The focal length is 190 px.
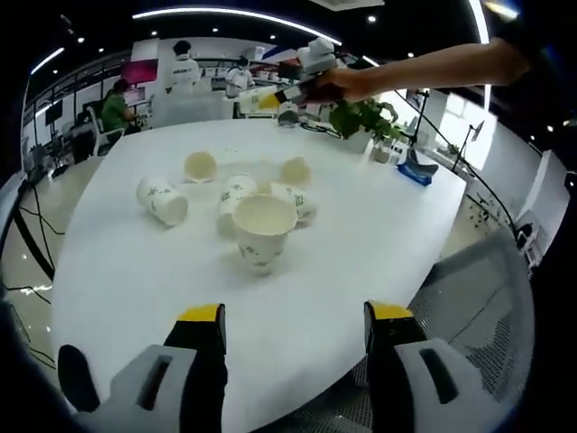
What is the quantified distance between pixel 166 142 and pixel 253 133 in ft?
1.281

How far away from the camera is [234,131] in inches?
31.00

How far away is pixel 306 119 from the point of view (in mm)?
1146

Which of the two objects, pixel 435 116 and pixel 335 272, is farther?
pixel 435 116

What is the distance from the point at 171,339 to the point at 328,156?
0.715 meters

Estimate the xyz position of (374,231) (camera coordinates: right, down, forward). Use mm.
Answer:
(166, 31, 368)

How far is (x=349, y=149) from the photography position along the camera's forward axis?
84.9 centimetres

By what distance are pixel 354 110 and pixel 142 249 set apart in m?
0.839

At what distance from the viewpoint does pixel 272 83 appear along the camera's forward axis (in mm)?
4144

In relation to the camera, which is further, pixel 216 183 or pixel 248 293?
pixel 216 183

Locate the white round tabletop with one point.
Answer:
(135,270)

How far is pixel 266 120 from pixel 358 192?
2.860 ft

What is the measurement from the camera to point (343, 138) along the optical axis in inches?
32.51

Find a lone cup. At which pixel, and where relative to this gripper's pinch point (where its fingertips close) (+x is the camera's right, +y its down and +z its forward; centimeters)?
(162, 199), offset (-20.4, -7.6, 12.3)

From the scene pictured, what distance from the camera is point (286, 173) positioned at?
41.3 cm

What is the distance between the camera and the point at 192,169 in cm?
37.0

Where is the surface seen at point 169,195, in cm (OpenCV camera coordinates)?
(-19.5, -3.3, 25.3)

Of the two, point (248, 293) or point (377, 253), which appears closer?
point (248, 293)

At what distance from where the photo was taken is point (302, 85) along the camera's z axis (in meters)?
0.308
